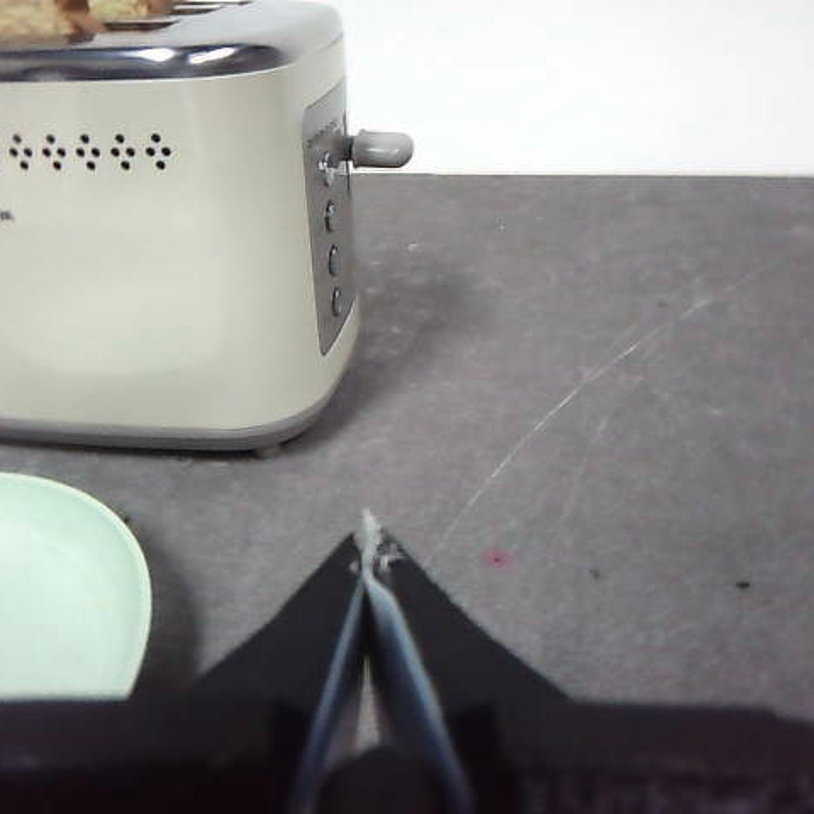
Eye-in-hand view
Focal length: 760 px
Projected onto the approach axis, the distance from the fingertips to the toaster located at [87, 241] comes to 7.4 in.
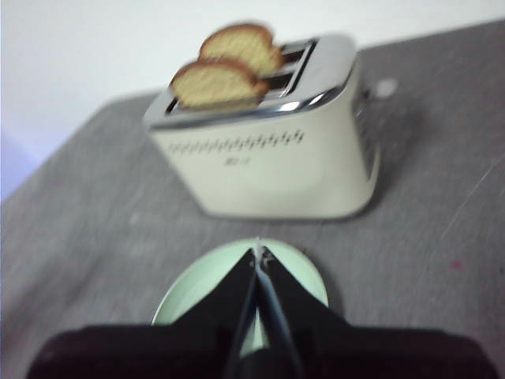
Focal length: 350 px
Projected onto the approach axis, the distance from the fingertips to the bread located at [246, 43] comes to 12.0 in.
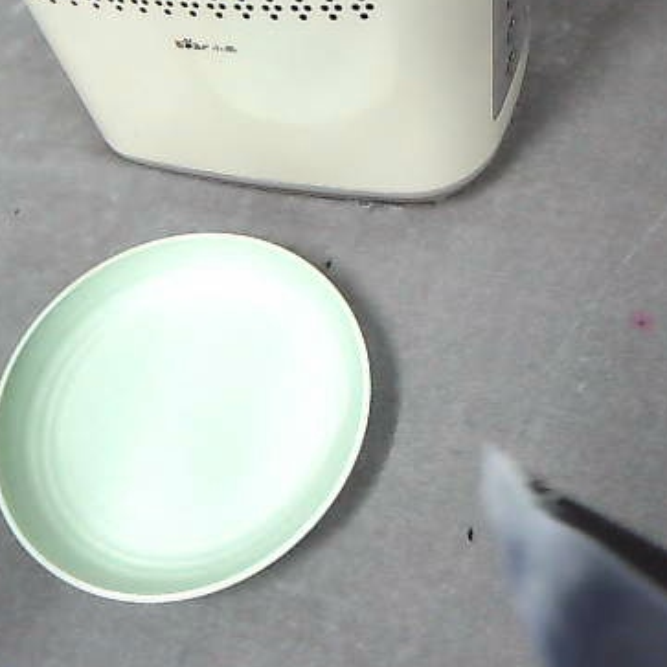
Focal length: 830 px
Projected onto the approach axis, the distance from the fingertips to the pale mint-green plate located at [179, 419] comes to 10.7 in.
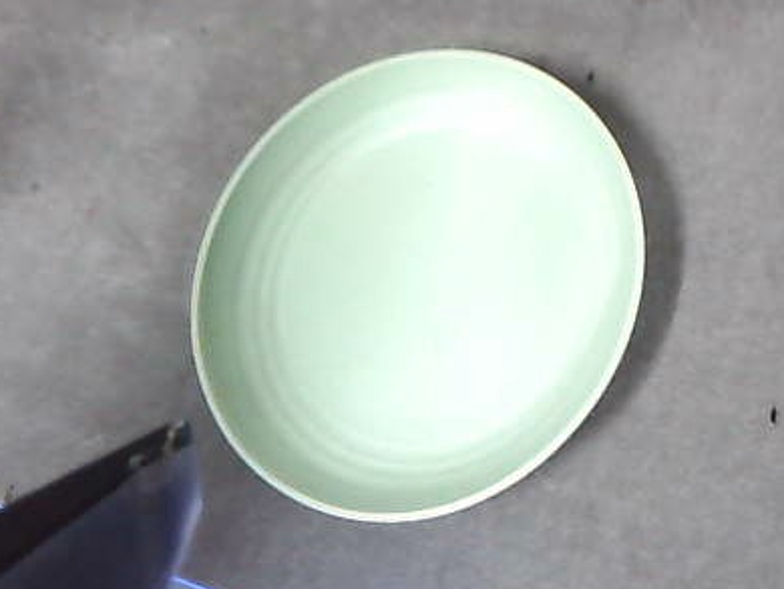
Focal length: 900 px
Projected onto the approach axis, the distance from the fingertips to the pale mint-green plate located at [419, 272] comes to 9.8 in.
